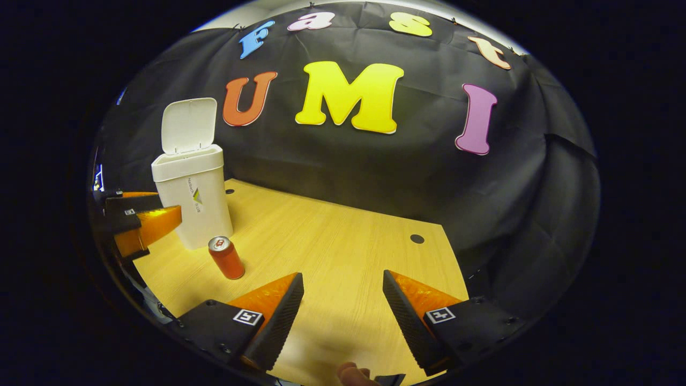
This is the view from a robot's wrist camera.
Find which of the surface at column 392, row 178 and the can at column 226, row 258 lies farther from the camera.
surface at column 392, row 178
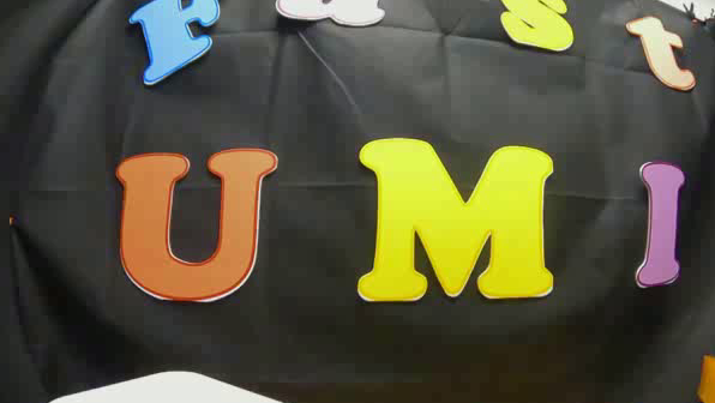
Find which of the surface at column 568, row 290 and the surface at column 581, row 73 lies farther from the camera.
surface at column 581, row 73
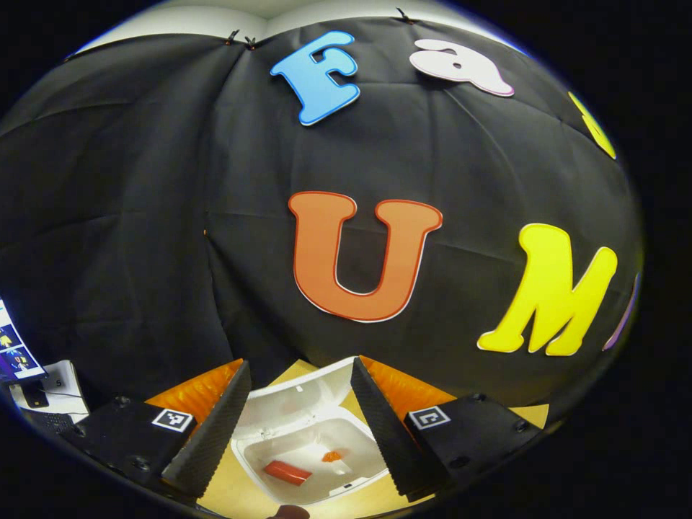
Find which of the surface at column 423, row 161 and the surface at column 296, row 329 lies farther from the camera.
surface at column 296, row 329
